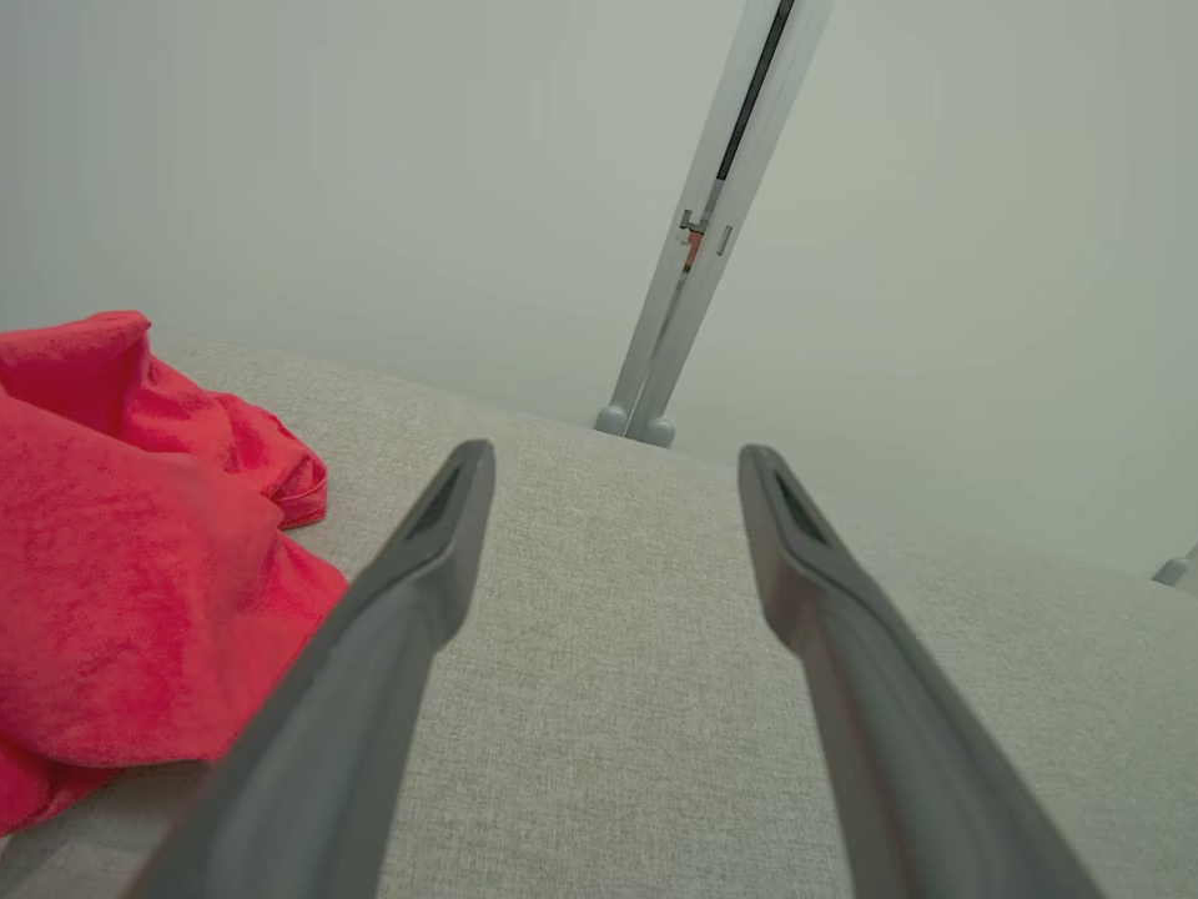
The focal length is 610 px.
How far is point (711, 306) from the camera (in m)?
0.761
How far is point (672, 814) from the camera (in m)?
0.226
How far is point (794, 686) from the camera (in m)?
0.296
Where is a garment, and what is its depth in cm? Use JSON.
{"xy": [35, 550], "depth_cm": 15.0}
